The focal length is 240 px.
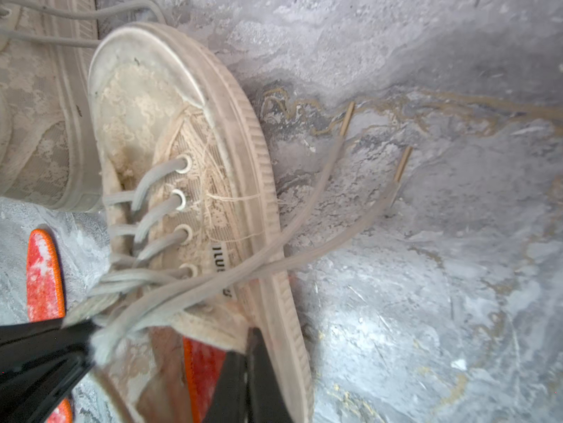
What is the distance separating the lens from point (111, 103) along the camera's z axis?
0.122m

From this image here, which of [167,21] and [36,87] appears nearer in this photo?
[36,87]

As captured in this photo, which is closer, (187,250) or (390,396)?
(187,250)

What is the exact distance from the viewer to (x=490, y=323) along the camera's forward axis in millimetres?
134

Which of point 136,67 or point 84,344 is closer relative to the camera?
point 84,344

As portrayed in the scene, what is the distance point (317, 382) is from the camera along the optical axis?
0.163 m

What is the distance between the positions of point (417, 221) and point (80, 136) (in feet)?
0.762

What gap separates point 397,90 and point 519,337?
12.7 centimetres

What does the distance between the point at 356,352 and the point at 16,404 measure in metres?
0.167

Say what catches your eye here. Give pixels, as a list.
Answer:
- orange insole (204, 362)

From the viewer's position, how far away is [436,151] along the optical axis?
133 mm

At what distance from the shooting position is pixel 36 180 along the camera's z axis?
14.2cm

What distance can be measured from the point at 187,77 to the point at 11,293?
1.403 feet

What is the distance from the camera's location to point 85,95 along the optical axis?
0.169 meters

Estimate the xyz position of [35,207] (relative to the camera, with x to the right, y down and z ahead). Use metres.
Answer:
(-0.304, -0.004, 0.249)

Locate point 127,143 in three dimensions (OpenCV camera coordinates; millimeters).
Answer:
(-91, -37, 127)

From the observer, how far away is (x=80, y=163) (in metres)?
0.158

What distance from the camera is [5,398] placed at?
0.255 ft
